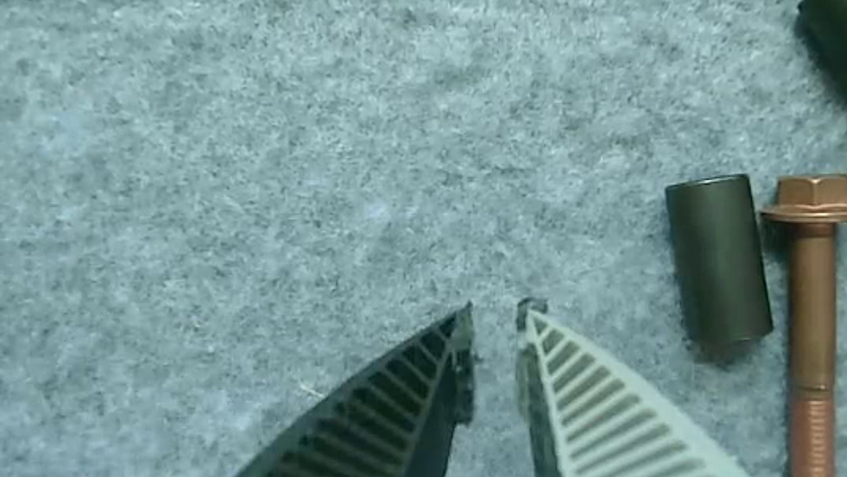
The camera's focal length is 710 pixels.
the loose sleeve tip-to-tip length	3.4 centimetres
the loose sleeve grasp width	1.7 centimetres
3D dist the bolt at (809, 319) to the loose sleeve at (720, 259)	2.4 centimetres
